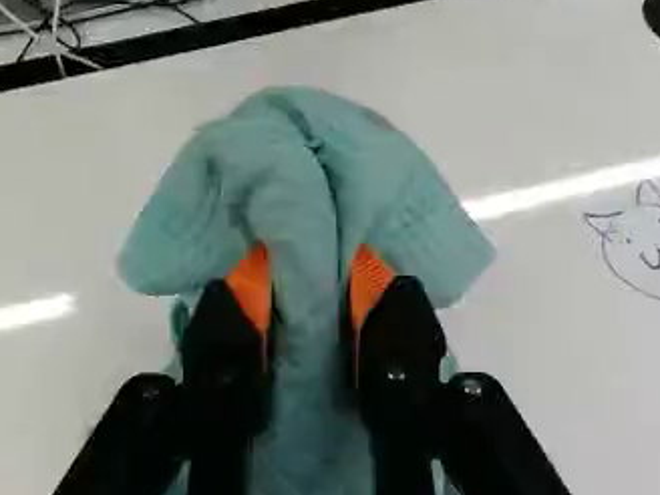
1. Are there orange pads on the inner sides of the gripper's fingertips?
Yes, the inner sides of the gripper's fingertips have orange pads.
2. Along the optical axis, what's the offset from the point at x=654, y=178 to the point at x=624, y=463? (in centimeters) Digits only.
-6.7
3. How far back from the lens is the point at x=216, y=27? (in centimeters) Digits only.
42.4
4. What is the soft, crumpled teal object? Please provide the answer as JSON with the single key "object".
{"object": "cloth"}
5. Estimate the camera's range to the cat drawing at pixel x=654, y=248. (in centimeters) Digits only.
35.0
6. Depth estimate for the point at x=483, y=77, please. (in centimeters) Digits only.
40.2
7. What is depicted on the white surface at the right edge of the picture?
A line drawing of a cat's face
